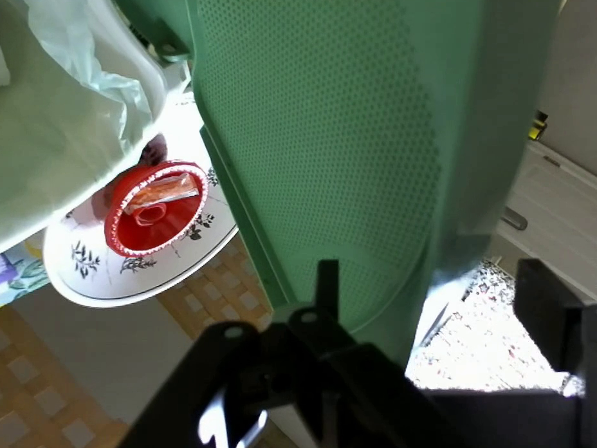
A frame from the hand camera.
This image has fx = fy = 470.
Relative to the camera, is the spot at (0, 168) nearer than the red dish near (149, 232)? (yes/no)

yes

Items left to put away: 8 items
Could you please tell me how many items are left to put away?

8 items

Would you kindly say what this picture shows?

It shows a close view of a green textured surface with raised edges, beside a red dish on a white plate with a dark leafy pattern.

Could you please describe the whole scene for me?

A large green object with a dotted texture fills the middle of the view, with a dark gripper in front of it at the bottom. To the left, a red dish with a patterned rim sits on a white plate decorated with dark leafy sprigs, next to a pale container with a plastic bag. A woven-looking tan and white surface lies below, and a bright speckled area and pale furniture can be seen on the right.

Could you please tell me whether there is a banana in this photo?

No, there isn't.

